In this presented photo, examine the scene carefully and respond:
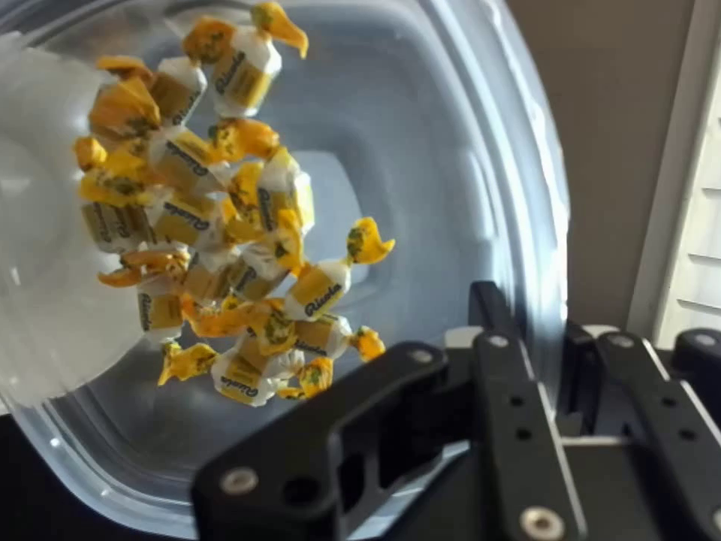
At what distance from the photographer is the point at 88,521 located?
0.373 meters

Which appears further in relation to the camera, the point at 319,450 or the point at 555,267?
the point at 555,267

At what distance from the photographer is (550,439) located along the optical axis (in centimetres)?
8.5

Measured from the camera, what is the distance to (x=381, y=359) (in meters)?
0.119

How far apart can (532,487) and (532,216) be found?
9.5cm

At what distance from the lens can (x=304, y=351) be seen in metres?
0.191

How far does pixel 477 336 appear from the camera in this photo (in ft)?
0.422

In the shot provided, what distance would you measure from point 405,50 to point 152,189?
0.295 ft

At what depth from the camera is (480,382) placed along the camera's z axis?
104 millimetres

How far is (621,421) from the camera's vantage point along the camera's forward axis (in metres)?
0.089

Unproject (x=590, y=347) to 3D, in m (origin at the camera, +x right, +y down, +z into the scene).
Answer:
(0.052, 0.017, 0.121)

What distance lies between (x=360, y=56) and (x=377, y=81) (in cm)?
1.0

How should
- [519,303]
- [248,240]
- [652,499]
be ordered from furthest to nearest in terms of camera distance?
[248,240] > [519,303] > [652,499]

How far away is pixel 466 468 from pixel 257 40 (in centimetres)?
13.6

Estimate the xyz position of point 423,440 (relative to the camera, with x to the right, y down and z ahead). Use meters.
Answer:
(0.014, 0.038, 0.122)

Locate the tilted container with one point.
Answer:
[405,128]

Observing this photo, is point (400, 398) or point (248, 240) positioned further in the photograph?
point (248, 240)

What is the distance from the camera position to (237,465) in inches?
3.55
